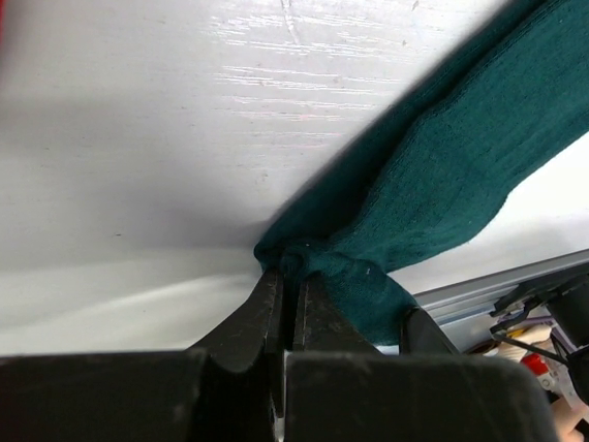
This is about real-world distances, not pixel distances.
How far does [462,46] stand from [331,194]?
0.187 ft

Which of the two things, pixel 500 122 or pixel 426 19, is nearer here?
pixel 426 19

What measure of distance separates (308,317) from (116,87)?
6.3 cm

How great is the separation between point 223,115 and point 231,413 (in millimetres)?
66

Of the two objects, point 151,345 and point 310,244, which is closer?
point 310,244

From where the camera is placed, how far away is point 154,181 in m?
0.10

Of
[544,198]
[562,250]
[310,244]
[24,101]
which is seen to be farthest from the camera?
[562,250]

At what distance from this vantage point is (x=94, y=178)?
0.10 meters

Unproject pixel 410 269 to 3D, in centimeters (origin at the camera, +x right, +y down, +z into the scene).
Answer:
(6.7, 2.8, 23.1)

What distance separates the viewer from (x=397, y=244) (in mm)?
159

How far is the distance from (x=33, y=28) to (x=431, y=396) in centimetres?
7.8

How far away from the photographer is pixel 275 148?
0.11m

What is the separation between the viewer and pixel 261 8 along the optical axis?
0.08 metres

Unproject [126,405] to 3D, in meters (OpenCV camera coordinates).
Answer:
(-0.013, 0.014, 0.031)

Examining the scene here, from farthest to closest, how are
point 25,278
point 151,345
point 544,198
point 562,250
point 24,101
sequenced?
1. point 562,250
2. point 544,198
3. point 151,345
4. point 25,278
5. point 24,101

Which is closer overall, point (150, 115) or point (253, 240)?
point (150, 115)

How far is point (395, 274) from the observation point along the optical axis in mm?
227

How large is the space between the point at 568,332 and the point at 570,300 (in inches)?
1.42

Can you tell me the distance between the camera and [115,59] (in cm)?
7.5

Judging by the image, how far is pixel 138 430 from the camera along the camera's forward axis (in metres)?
0.03

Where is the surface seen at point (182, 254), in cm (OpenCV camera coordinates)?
(-3.7, 1.1, 13.6)

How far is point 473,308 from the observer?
0.39 meters
